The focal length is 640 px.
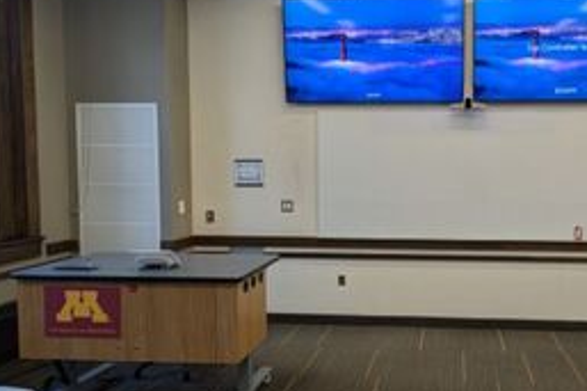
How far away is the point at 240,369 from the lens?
14.3 ft

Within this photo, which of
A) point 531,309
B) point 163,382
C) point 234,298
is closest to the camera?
point 234,298

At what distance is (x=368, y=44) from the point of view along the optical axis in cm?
564

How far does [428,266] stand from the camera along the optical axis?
5641 millimetres

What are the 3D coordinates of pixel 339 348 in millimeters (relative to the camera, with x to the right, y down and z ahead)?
(392, 1247, 5141)

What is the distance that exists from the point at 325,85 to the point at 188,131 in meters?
1.33

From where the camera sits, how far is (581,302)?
5275 mm

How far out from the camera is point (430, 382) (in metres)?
4.22

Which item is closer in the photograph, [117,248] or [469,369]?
[469,369]

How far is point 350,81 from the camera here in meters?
5.72

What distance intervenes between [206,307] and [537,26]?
141 inches

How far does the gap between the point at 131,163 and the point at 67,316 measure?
2035 mm

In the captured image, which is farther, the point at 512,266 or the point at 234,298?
the point at 512,266

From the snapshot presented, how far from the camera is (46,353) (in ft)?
13.7

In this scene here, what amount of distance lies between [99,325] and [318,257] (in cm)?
231

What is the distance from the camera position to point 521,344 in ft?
16.4

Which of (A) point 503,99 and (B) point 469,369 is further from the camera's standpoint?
(A) point 503,99

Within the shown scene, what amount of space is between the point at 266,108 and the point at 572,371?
348 centimetres

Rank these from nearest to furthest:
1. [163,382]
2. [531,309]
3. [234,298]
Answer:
[234,298] < [163,382] < [531,309]

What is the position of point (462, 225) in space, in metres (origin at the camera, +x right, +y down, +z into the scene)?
(1.53, 0.27, 5.56)

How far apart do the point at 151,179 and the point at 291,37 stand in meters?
1.72

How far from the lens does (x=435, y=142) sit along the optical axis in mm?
5599

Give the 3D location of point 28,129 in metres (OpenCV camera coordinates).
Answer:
(-1.99, -0.49, 5.56)
